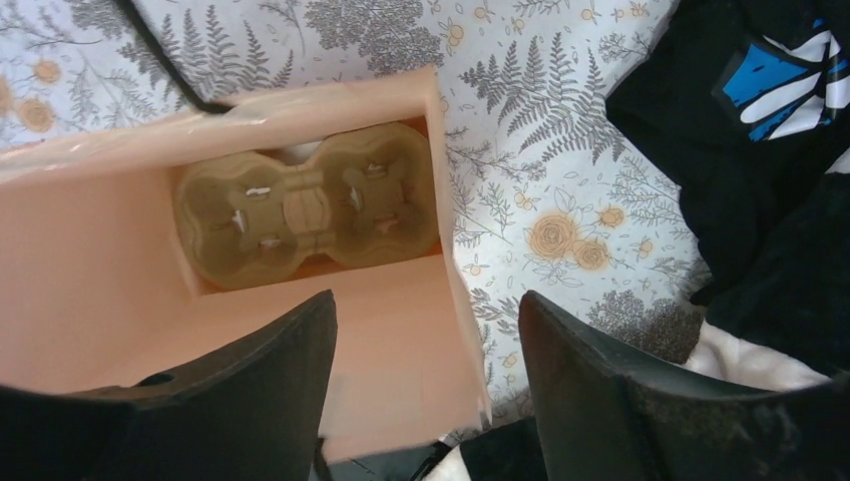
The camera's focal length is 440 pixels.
what's the forward distance to the brown cup carrier at <306, 206> from the fingertips along the tool axis
(in millimetres) A rough figure will do.
=> 168
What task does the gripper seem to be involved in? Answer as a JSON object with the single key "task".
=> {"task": "putting a brown cup carrier into or taking it out of a peach-colored bin"}
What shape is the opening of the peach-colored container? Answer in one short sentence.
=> The opening is rectangular.
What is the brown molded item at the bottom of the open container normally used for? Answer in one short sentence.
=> It is normally used for carrying drink cups.
Operator question: is the brown cup carrier at <306, 206> on the right of the gripper?
=> no
